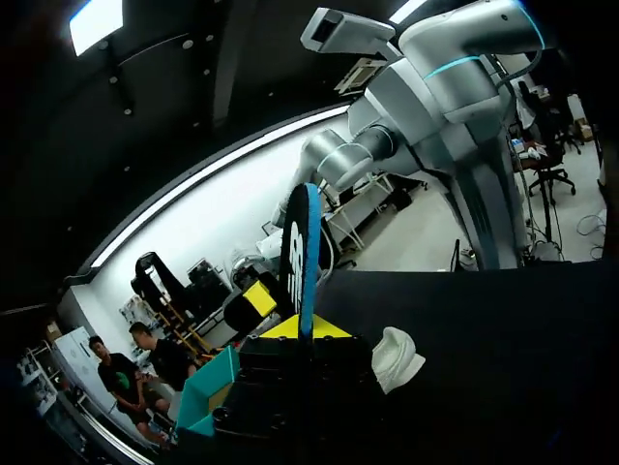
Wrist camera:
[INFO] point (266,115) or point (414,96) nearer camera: point (414,96)
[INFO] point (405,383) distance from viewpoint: 0.31 m
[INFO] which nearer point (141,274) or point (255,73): point (141,274)
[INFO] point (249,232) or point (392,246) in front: point (392,246)
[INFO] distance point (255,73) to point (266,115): 0.91 m
